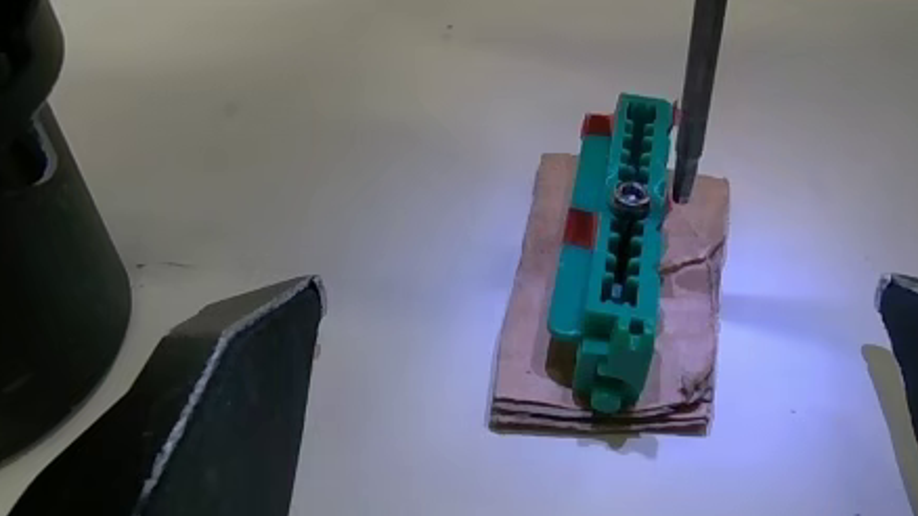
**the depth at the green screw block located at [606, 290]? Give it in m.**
0.09 m.

